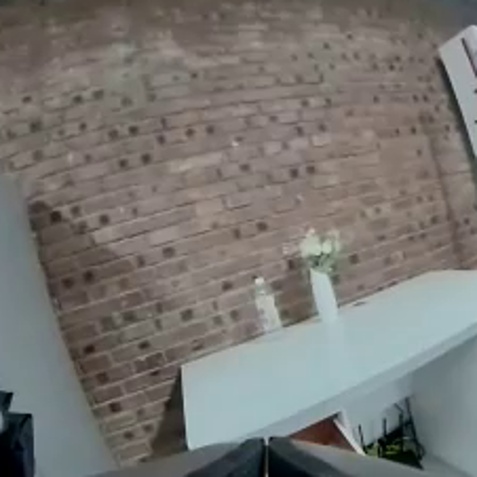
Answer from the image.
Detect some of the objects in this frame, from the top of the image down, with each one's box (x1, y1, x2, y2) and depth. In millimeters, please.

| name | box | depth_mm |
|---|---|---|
| white vase | [310, 270, 338, 323] | 1095 |
| white bottle | [253, 276, 283, 333] | 1045 |

